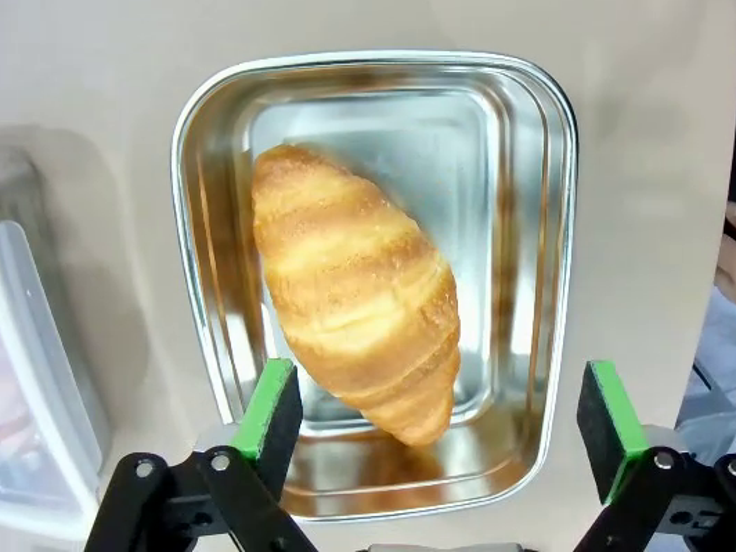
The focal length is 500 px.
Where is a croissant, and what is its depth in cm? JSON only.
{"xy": [363, 289], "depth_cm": 16.7}
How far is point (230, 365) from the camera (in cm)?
16.7
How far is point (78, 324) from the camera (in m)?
0.195
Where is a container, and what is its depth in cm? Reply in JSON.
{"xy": [464, 136], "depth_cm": 20.3}
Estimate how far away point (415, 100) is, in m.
0.195
